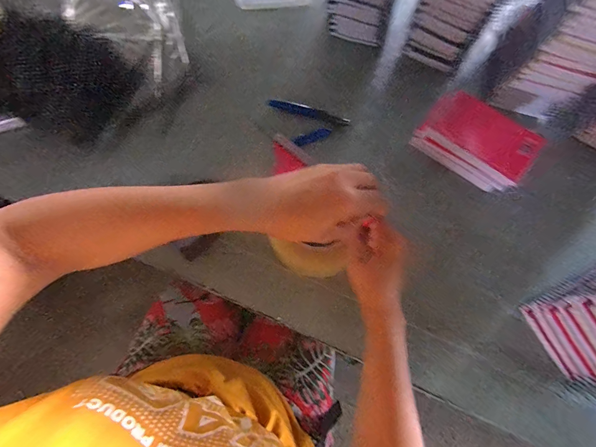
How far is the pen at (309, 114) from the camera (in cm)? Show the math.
Opposite edges: (268, 101), (350, 123)
Actual size across the view ≈ 13.1 cm
Size in pixels = sqrt((350 - 268)^2 + (123 - 101)^2) = 85 px
Focal length ≈ 300 px
Distance = focal length * actual size / size in pixels = 300 * 13.1 / 85 = 46.2 cm
